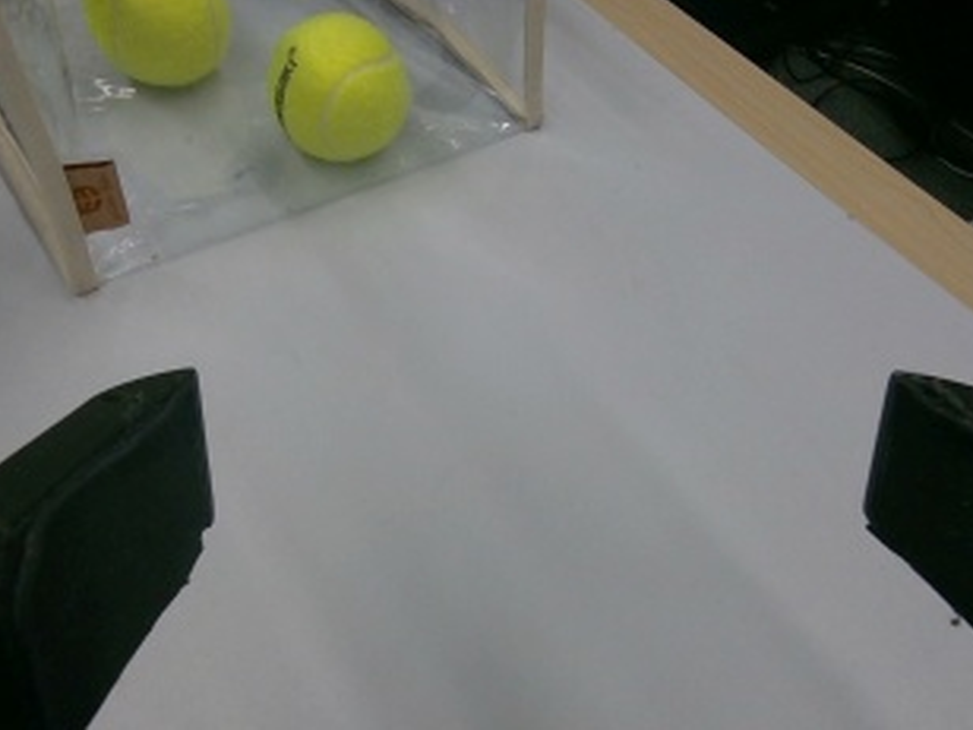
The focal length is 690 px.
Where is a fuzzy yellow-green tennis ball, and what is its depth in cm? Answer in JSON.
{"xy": [156, 11], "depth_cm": 31.6}
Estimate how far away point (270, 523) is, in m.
0.24
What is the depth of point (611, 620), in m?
0.24
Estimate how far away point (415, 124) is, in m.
0.37
